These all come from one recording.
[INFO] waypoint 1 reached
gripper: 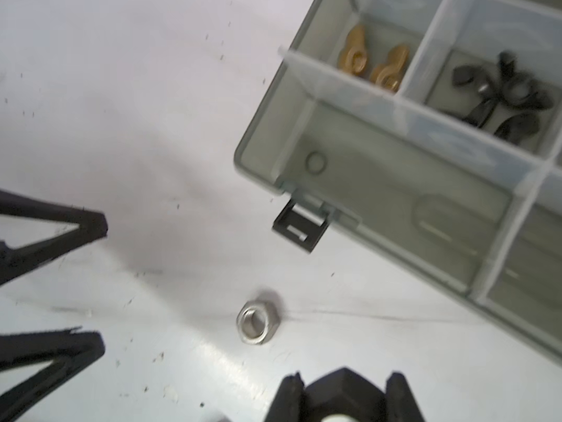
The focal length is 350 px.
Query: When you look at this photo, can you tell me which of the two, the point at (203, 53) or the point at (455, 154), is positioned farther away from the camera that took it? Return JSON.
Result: {"result": "point at (203, 53)"}
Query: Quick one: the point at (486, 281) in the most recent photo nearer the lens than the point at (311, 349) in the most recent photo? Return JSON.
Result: {"result": true}
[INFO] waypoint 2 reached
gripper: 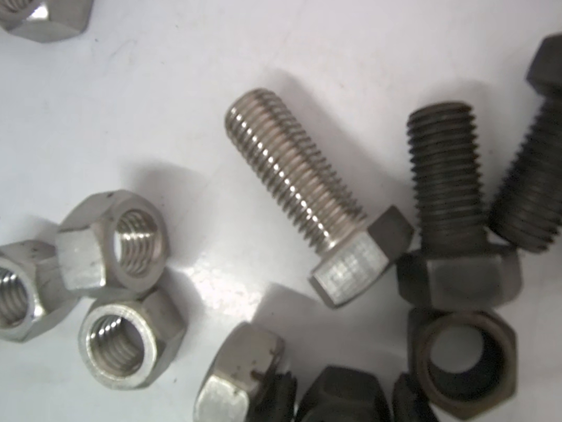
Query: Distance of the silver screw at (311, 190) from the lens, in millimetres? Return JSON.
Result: {"result_mm": 79}
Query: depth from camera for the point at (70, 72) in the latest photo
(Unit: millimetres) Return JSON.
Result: {"result_mm": 112}
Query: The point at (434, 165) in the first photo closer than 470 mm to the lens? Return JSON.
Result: {"result": true}
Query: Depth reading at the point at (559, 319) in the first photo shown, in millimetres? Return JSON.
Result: {"result_mm": 167}
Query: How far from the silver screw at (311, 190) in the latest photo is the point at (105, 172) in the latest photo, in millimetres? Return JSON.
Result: {"result_mm": 67}
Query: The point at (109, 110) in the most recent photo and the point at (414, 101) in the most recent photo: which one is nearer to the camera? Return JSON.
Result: {"result": "point at (414, 101) in the most recent photo"}
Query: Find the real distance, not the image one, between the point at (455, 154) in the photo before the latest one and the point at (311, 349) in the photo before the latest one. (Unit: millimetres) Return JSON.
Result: {"result_mm": 142}
